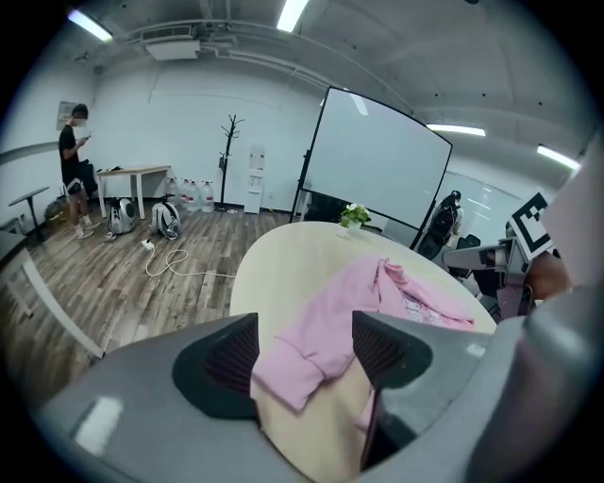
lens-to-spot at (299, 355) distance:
6.0 inches
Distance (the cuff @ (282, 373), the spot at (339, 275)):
8.9 inches
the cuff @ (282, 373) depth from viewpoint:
5.0 inches
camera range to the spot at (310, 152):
39.1 inches
